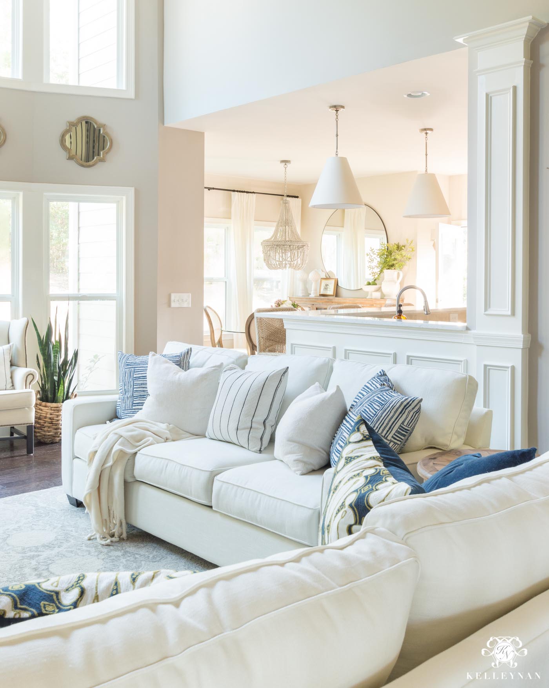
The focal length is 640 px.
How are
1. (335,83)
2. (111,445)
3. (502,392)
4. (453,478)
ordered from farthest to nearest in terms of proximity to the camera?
(335,83) → (502,392) → (111,445) → (453,478)

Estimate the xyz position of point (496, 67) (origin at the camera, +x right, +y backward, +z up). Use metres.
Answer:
(1.20, -3.45, 1.49)

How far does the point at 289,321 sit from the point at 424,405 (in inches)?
95.9

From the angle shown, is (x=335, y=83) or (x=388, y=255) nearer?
(x=335, y=83)

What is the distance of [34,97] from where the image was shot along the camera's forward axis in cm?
527

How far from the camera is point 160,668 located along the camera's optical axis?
22.8 inches

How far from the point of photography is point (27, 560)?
8.95 feet

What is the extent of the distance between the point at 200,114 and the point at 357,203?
1510 mm

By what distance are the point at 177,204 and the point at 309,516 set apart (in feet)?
13.6

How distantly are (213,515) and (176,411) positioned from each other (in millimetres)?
785

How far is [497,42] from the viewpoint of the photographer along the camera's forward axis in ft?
11.3

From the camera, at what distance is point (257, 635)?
2.10 feet

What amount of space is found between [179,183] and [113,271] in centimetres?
99

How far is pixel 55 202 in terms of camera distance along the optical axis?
17.8 feet

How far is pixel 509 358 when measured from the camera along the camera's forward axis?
349 cm

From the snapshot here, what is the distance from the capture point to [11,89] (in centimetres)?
517

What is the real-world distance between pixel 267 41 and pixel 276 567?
14.9 feet

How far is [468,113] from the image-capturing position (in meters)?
3.65

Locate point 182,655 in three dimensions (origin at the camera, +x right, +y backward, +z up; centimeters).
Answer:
(-9, -59, -29)

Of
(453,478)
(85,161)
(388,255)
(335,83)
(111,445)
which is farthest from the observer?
(388,255)

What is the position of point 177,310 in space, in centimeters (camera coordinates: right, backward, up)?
(-88, -581, 30)

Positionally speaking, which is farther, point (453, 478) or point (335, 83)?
point (335, 83)

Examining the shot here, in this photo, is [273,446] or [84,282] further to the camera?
[84,282]
